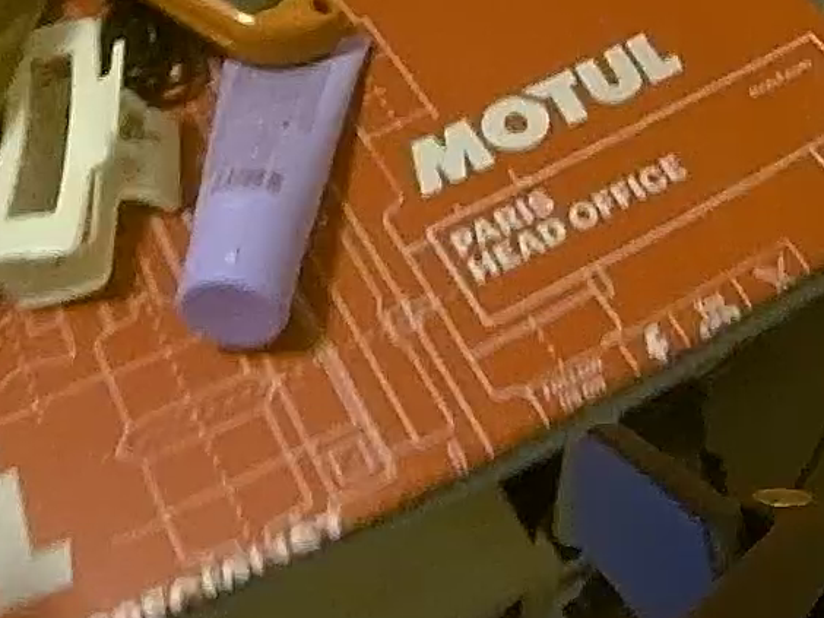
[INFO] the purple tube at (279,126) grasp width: 0.032 m
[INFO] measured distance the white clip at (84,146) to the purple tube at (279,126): 0.055 m
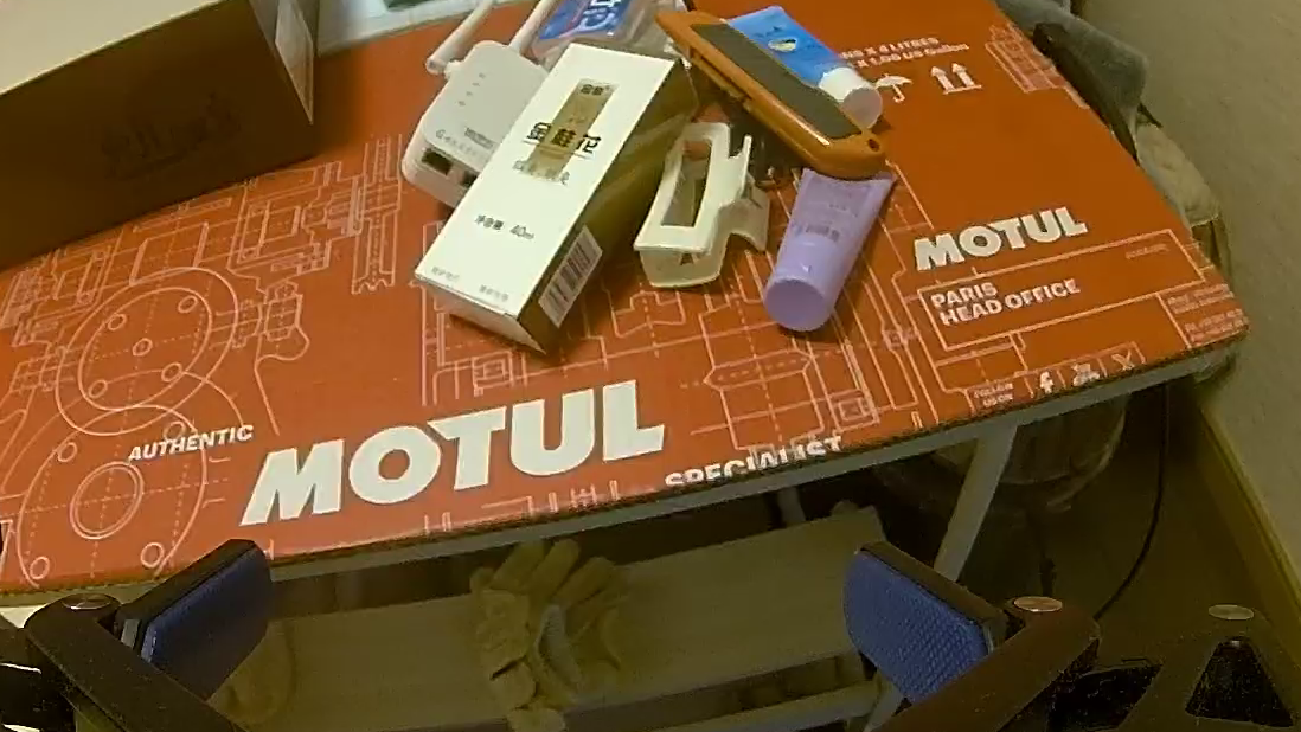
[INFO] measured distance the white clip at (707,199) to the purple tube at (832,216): 0.055 m
